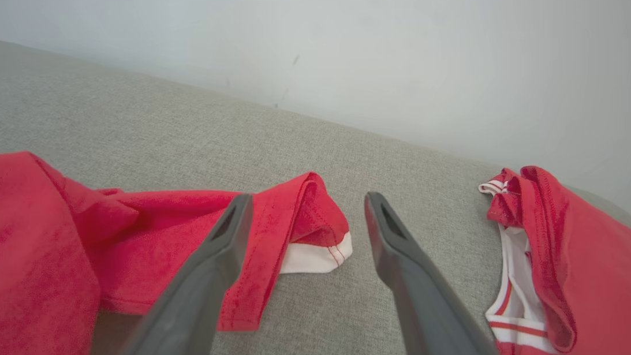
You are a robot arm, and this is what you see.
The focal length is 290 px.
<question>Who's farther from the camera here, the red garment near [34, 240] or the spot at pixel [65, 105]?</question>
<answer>The spot at pixel [65, 105]</answer>
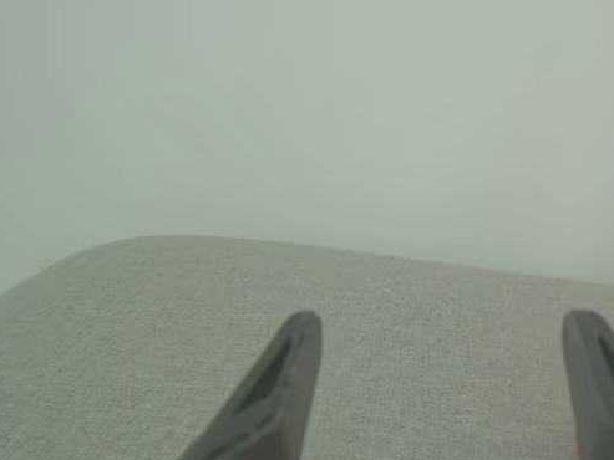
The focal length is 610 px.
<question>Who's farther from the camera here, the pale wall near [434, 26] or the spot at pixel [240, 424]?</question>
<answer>The pale wall near [434, 26]</answer>
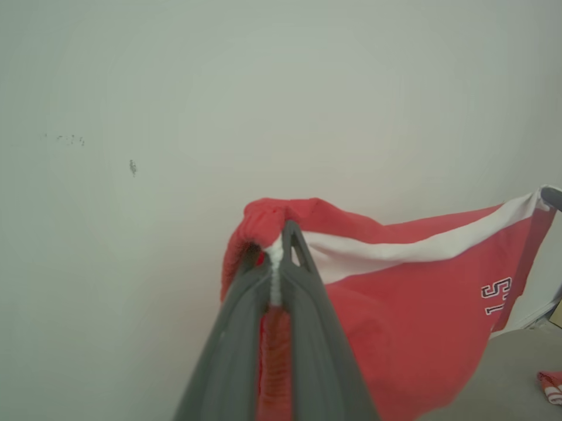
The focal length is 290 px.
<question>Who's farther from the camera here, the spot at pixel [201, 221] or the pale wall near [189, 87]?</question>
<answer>The spot at pixel [201, 221]</answer>
